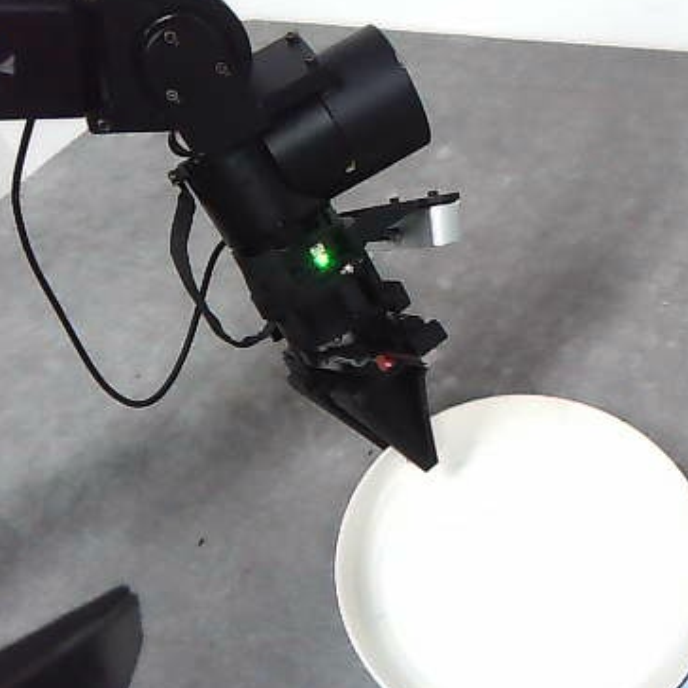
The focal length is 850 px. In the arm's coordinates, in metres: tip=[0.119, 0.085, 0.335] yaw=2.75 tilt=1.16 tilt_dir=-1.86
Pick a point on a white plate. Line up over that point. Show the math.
White plate: pixel (532, 588)
Spot straight below the gripper: below the image
Gap right in the image ≈ -0.025 m
Gap up in the image ≈ 0.194 m
Image right, in the arm's axes = (cos(yaw), sin(yaw)) = (cos(2.75), sin(2.75)) = (-0.924, 0.382)
Image up, in the arm's axes = (-sin(yaw), cos(yaw)) = (-0.382, -0.924)
Move = gap right × image right + gap up × image up = -0.025 × (-0.924, 0.382) + 0.194 × (-0.382, -0.924) = (-0.051, -0.189) m
New position = tip + move = (0.119, 0.085) + (-0.051, -0.189) = (0.068, -0.104) m
Length of the move = √((-0.051)² + (-0.189)²) = 0.196 m
Lined up already (within 0.02 m)? 0.196 ≥ 0.02, so no
